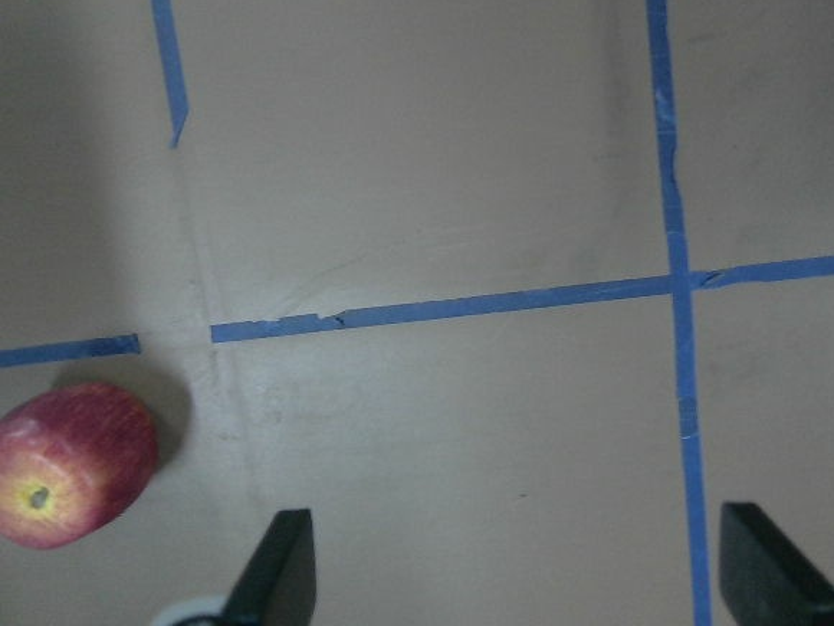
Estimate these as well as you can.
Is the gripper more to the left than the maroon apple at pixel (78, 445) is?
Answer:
No
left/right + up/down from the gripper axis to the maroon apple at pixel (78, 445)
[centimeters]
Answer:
left 19.2 / down 3.6
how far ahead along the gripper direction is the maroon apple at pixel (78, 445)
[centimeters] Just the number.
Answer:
14.8
